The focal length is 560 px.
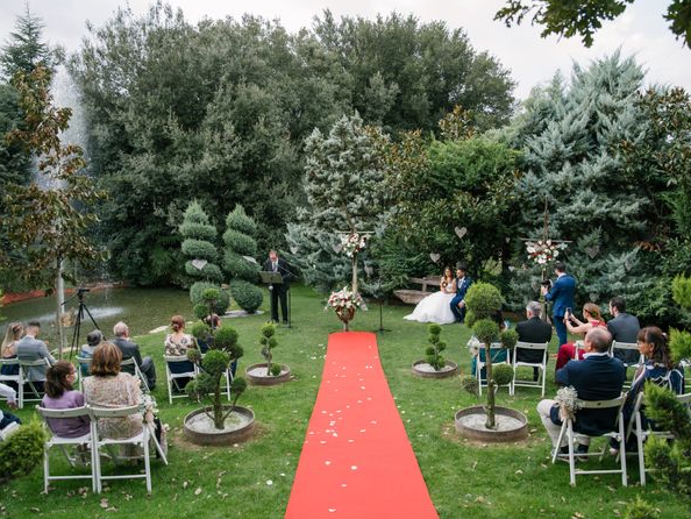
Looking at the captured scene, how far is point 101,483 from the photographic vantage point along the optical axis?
5931 mm

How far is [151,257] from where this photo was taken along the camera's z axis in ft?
84.4

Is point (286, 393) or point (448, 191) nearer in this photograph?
point (286, 393)

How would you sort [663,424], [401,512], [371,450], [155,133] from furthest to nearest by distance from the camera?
[155,133]
[371,450]
[401,512]
[663,424]

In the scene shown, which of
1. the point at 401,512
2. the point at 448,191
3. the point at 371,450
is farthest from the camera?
the point at 448,191

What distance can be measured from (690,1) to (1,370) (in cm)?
968

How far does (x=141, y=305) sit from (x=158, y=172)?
6.12 m

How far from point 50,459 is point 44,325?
1278cm

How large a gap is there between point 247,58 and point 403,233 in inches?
528

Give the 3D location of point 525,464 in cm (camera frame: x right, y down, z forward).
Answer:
(197, 224, 619)

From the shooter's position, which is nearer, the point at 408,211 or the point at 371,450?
the point at 371,450

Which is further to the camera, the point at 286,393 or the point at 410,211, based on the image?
the point at 410,211

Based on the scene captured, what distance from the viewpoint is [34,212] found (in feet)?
36.9

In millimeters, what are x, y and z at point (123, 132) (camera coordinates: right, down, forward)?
(-10184, -5858, 25830)

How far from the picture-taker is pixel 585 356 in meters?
5.79

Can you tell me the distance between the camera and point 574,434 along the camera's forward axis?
5944 mm

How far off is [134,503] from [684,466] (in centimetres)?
482

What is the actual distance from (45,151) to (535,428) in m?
10.3

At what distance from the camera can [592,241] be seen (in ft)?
48.6

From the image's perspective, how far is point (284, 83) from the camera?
2699 centimetres

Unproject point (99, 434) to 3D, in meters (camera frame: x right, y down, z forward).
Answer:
(-2.62, 1.86, 6.03)

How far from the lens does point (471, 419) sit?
24.4 ft

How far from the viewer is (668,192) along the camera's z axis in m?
13.8
